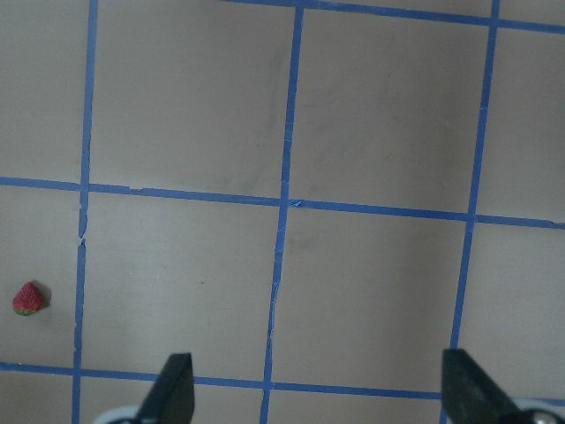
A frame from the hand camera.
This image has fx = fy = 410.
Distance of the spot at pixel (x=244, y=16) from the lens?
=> Close to 48.4 centimetres.
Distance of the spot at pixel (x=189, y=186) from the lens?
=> Close to 50.4 centimetres.
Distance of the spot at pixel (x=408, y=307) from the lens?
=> Close to 52.8 centimetres.
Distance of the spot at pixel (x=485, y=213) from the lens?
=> Close to 51.7 centimetres.
